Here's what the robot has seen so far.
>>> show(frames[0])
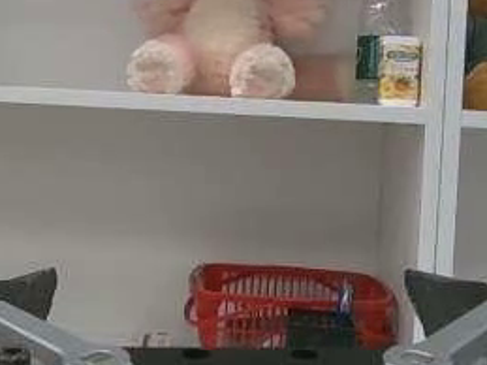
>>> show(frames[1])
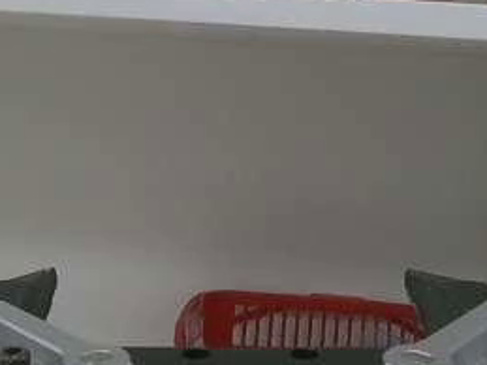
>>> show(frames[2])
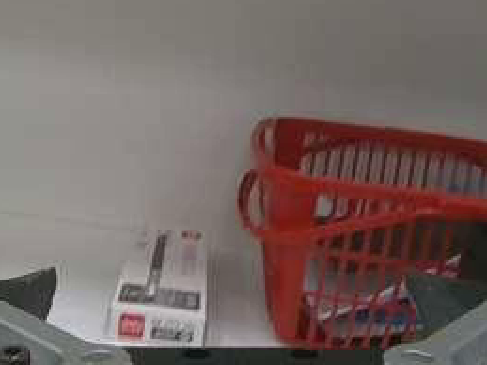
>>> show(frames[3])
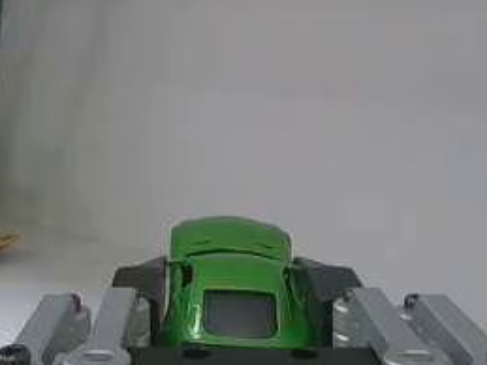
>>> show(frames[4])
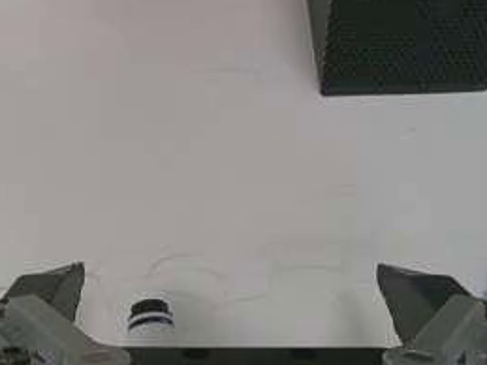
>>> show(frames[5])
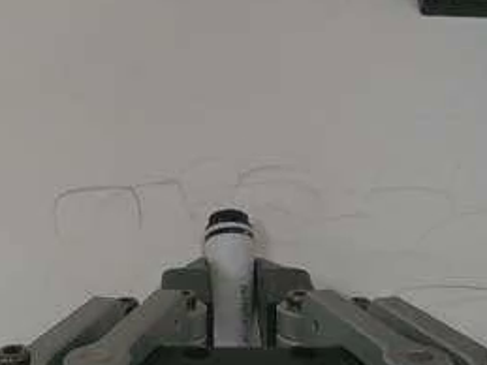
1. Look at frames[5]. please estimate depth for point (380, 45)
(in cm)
about 28.4 cm
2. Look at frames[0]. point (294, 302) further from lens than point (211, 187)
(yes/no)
no
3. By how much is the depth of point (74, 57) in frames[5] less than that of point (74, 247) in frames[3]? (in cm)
16.1 cm
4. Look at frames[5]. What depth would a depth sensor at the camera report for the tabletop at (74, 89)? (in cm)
about 27.2 cm
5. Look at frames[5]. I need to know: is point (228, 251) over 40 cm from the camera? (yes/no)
no
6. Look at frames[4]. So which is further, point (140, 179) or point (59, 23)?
point (59, 23)
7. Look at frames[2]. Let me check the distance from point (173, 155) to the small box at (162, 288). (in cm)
about 15.9 cm
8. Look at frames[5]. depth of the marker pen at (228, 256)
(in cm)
about 21.6 cm
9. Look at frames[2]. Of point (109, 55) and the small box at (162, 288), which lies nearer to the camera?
the small box at (162, 288)
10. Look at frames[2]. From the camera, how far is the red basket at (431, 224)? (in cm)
about 42.1 cm
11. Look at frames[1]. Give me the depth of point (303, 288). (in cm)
about 64.6 cm
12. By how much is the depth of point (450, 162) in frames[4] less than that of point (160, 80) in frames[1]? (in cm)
32.1 cm
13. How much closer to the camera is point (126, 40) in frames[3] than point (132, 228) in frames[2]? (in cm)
18.2 cm
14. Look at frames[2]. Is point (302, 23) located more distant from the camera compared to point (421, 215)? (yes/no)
yes
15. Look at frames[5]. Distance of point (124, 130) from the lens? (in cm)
about 26.3 cm
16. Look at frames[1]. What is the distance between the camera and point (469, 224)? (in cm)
about 63.6 cm
